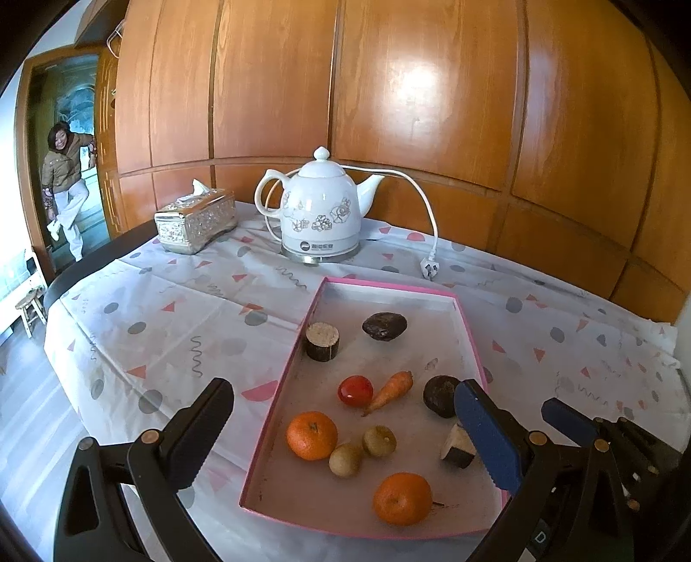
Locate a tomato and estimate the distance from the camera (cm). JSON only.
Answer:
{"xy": [356, 390], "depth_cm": 21.5}

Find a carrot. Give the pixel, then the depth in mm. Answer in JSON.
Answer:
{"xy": [391, 390], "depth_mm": 224}

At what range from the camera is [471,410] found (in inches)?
3.47

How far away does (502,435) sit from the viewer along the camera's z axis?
64 mm

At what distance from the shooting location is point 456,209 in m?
0.479

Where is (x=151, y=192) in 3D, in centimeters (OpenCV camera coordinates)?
(-73.7, -42.1, 76.4)

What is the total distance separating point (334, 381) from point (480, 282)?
0.337 metres

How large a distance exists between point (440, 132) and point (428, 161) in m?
0.068

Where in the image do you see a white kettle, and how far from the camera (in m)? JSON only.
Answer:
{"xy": [318, 207], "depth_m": 0.397}

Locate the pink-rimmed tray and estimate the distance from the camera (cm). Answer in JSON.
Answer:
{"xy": [388, 286], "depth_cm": 34.7}

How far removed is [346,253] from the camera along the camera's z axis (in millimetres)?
465

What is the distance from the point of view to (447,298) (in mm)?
333

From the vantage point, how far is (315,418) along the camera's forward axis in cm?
17.9

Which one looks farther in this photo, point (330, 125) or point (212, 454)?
point (330, 125)

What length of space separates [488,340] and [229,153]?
0.720 m

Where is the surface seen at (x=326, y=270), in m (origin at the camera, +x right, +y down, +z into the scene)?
(-0.026, -0.048, 0.422)

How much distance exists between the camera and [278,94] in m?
0.460

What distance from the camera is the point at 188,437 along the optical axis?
2.58 inches

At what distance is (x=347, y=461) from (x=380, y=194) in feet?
1.635

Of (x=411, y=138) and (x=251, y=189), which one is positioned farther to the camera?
(x=251, y=189)

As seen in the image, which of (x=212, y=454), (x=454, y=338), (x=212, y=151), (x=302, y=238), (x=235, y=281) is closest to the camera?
(x=212, y=454)

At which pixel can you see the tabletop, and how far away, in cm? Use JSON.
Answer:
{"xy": [172, 311], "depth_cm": 32.0}
